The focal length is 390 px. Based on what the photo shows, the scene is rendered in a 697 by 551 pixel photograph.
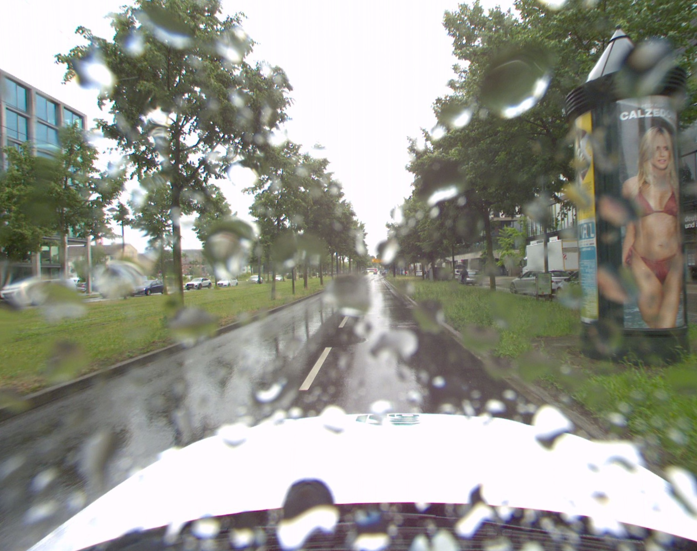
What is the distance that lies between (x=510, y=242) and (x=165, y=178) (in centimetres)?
5560

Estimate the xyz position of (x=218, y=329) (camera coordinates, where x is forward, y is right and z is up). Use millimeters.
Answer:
(10653, -3363, -1392)

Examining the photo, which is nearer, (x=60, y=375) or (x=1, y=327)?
(x=60, y=375)

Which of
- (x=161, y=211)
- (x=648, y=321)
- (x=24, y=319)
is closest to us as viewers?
(x=648, y=321)

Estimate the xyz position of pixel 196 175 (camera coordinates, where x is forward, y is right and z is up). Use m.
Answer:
(12.77, -4.78, 3.15)

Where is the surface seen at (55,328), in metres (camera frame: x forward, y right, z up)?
(12.87, -8.92, -1.58)

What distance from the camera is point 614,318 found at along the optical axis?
18.4 feet

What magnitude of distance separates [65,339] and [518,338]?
35.6ft

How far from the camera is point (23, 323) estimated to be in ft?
47.9

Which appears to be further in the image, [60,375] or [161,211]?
[161,211]

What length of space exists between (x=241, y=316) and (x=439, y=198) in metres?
12.8

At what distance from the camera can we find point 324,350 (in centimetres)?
795

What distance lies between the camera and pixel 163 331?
33.7 feet

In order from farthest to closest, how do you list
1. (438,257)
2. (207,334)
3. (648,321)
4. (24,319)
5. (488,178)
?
(438,257)
(24,319)
(488,178)
(207,334)
(648,321)

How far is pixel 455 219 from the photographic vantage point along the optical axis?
20.6 m

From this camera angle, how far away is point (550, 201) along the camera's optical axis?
578 inches

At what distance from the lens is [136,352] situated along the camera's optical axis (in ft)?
24.6

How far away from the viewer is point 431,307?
1540cm

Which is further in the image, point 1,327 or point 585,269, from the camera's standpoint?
point 1,327

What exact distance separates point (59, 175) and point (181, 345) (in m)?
18.9

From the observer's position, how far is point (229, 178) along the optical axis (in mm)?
13541

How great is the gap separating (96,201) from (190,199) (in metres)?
13.7

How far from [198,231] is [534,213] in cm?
3217
